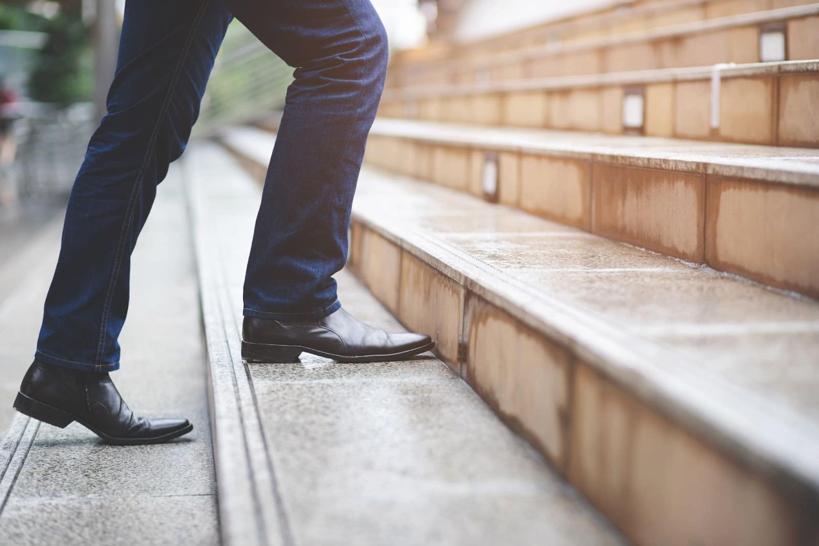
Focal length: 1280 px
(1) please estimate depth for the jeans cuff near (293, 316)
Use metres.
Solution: 1.947 m
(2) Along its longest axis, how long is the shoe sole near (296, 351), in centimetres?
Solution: 29.4 cm
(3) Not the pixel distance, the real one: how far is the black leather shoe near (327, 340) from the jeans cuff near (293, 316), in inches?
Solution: 2.7 in
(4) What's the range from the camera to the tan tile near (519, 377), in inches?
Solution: 67.7 in
